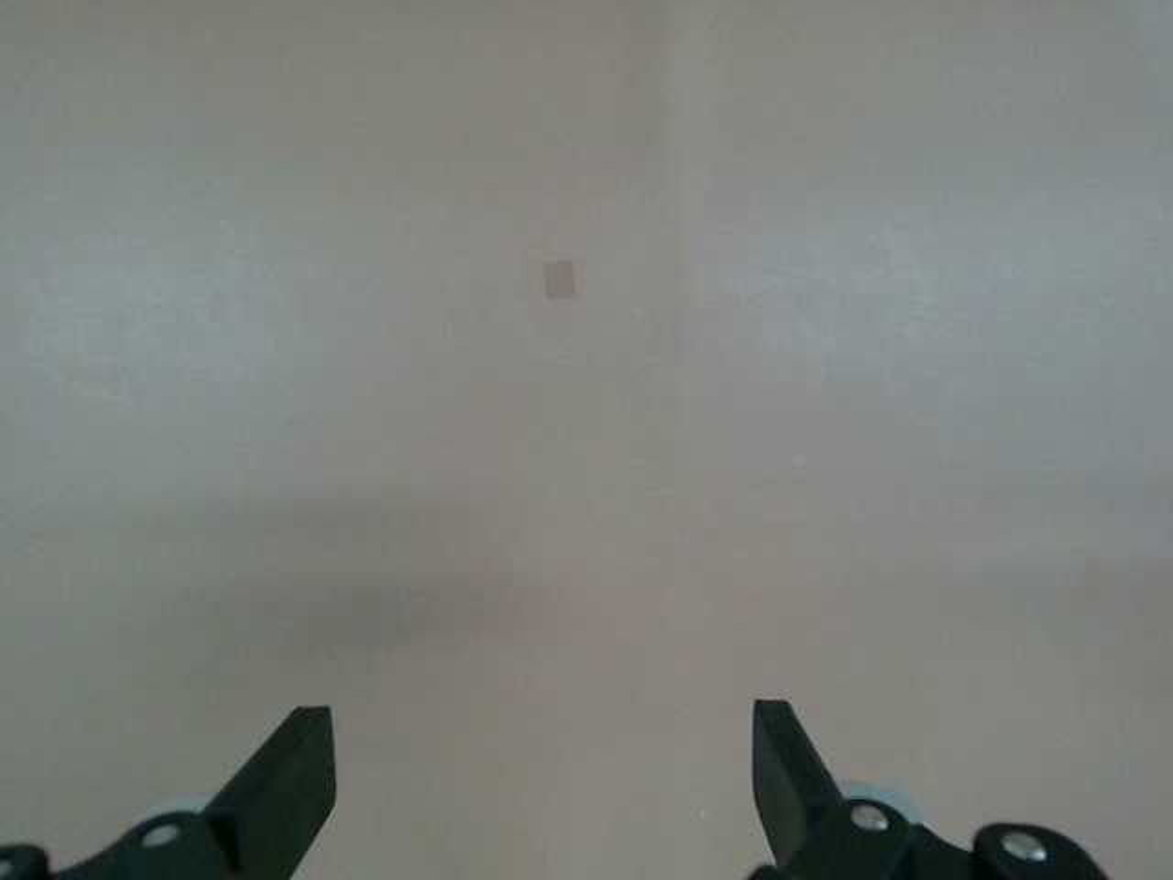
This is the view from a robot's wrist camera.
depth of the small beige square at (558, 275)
about 572 mm
